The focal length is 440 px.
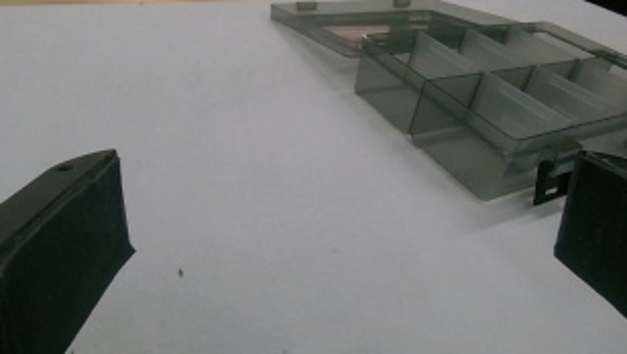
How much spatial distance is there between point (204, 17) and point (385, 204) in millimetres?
256

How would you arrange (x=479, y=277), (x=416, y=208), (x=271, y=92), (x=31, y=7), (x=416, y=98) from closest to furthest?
(x=479, y=277) < (x=416, y=208) < (x=416, y=98) < (x=271, y=92) < (x=31, y=7)

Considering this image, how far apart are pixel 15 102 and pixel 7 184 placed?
0.243 ft

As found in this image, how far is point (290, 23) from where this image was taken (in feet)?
1.239

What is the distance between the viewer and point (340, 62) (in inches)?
13.63

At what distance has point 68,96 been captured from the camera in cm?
25.6

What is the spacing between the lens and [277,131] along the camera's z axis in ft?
0.852

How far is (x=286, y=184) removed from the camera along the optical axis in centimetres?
22.5

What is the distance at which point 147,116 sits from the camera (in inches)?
9.93

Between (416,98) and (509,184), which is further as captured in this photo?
(416,98)

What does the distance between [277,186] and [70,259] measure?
15.5cm

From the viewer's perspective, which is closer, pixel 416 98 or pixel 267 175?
pixel 267 175

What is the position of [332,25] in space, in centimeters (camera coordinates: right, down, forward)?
(1.8, -14.0, 40.2)

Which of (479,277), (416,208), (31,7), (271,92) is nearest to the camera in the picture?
(479,277)

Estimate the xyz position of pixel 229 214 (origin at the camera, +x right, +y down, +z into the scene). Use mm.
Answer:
(-39, 17, 203)

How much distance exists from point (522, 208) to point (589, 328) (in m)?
0.069

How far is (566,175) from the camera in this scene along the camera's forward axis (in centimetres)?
23.6

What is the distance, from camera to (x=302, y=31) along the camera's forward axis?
361mm

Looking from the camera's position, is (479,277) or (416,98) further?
(416,98)

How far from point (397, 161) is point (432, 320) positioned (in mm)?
101

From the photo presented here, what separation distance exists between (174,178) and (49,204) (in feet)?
0.502

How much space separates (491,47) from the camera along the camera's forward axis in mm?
317

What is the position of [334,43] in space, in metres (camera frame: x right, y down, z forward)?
(0.016, -0.099, 0.323)
